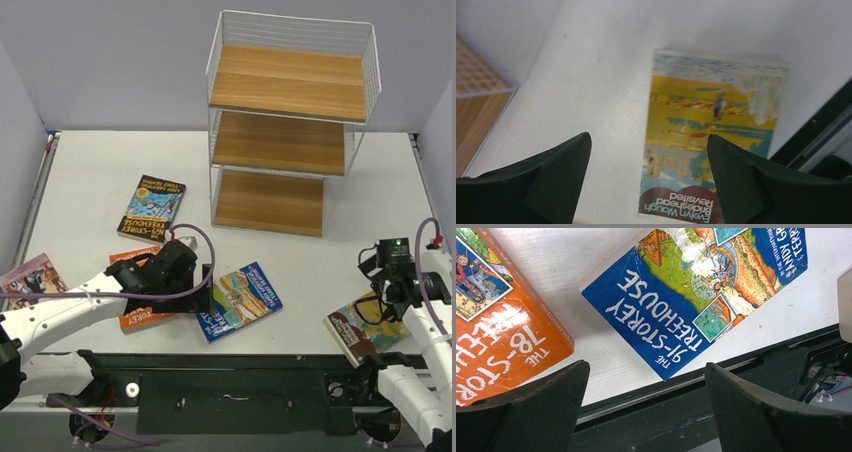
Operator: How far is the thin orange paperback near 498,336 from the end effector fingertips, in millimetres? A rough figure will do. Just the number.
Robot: 109
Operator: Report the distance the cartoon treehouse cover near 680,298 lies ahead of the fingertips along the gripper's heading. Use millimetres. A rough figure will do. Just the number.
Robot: 62
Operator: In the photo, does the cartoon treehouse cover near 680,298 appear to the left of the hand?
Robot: no
